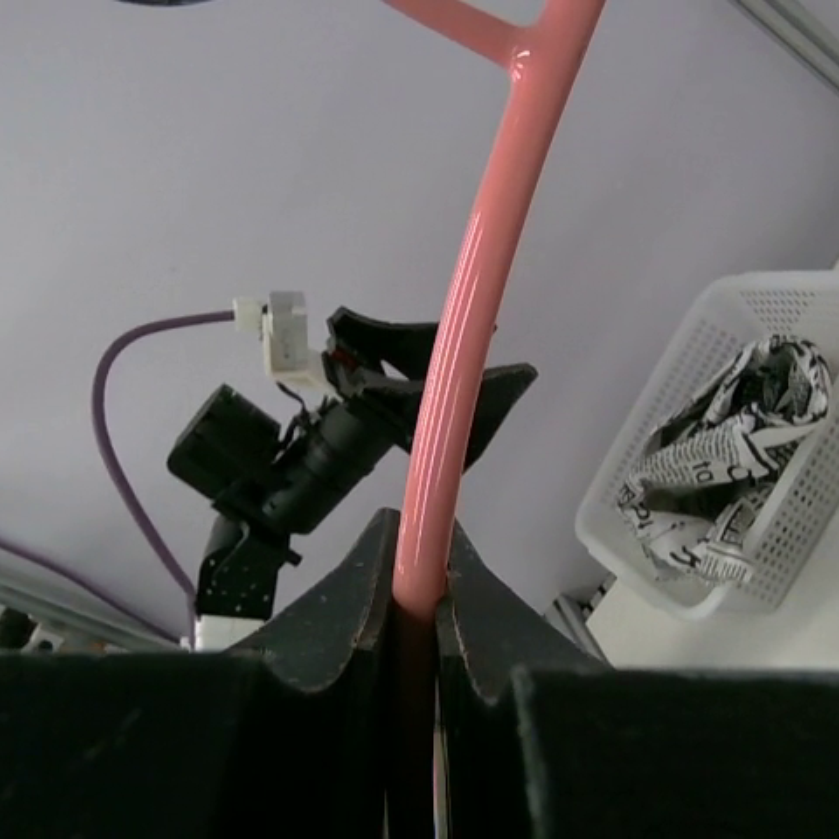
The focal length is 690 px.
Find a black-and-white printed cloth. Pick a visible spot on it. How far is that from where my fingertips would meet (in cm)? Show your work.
Where the fingertips would meet: at (416, 518), depth ≈ 14.9 cm
Black-and-white printed cloth: at (696, 490), depth ≈ 62.1 cm
Forward = object depth − fingertip depth = 62.1 − 14.9 = 47.2 cm
Right of the fingertips ≈ 24.3 cm
Down from the fingertips ≈ 3.9 cm
Total distance = √(forward² + right² + down²) = √(47.2² + 24.3² + 3.9²) = 53.2 cm
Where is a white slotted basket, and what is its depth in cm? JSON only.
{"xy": [836, 310], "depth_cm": 64.9}
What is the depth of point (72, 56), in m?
0.669
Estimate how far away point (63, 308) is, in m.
0.743
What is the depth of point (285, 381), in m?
0.441
